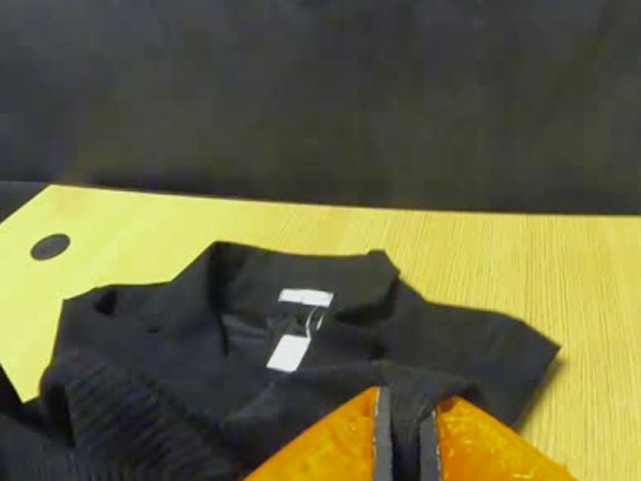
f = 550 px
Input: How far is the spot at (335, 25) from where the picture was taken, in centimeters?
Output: About 51.3 centimeters.
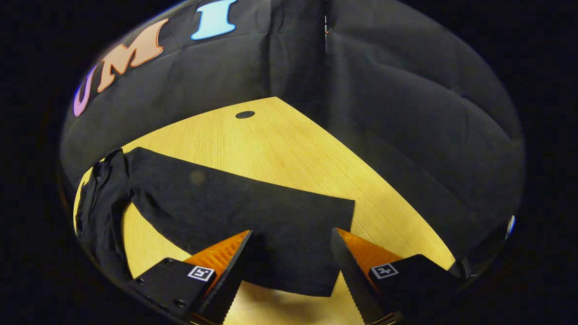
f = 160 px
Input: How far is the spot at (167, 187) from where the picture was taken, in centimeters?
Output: About 20.6 centimeters.
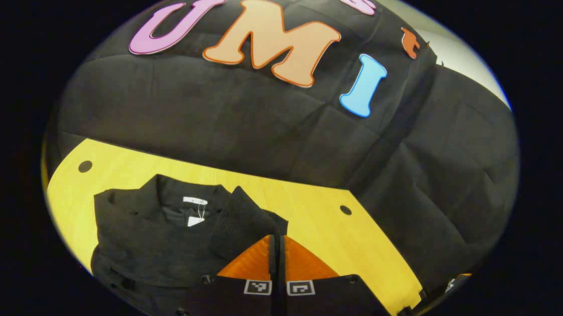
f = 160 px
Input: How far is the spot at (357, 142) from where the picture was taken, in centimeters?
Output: About 61.5 centimeters.
